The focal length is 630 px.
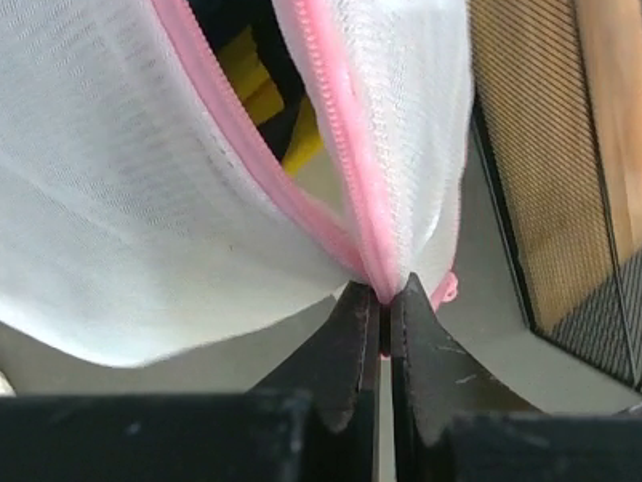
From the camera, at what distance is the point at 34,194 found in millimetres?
156

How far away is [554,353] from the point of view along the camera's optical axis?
479 millimetres

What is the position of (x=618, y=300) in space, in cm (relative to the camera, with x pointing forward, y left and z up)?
(34.3, -16.9, -3.4)

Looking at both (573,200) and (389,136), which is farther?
(573,200)

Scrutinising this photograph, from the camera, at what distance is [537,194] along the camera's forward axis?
36.0cm

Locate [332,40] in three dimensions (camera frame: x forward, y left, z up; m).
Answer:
(0.111, -0.002, 0.036)

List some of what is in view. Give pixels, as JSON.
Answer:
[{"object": "black wire basket", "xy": [583, 143]}, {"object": "bra", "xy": [247, 79]}]

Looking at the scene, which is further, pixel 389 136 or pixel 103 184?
pixel 103 184

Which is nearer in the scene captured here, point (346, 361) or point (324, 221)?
point (346, 361)

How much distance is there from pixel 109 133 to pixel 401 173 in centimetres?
6.4

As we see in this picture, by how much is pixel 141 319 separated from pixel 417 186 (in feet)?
0.26

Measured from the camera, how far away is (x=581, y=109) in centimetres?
28.8

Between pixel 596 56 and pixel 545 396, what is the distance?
264 millimetres

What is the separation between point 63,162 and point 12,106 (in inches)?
0.63

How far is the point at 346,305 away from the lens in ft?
0.40

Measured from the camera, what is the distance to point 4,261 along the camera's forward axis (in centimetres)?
16.8

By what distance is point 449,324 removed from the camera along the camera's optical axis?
1.355 ft

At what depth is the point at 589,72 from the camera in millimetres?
275
